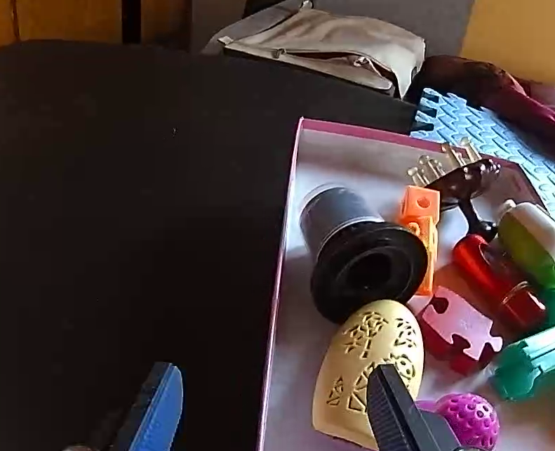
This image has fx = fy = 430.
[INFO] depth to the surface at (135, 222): 10.8 inches
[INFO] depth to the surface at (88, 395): 7.0 inches
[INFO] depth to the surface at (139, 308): 8.7 inches
